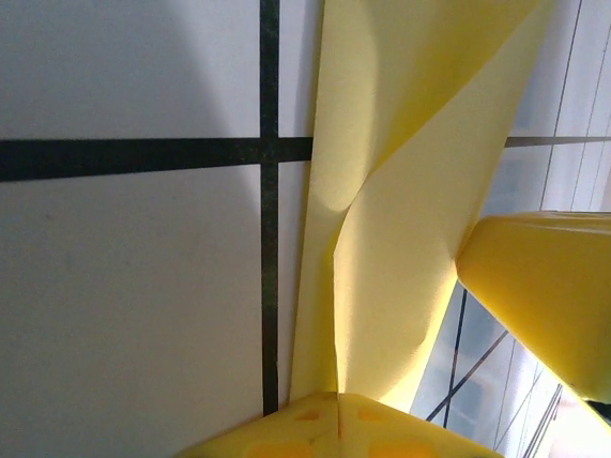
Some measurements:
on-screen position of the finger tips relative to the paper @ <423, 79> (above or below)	below
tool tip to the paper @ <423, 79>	0.076 m
